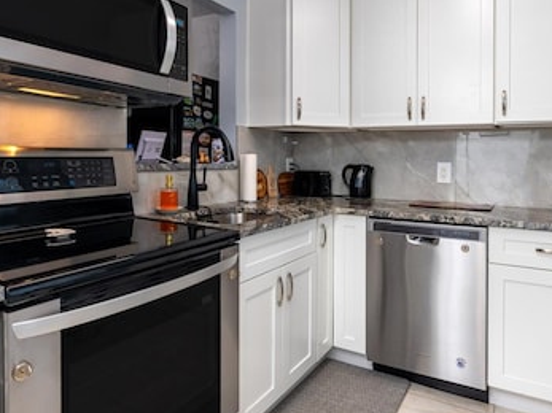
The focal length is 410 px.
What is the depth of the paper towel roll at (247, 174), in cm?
236.3
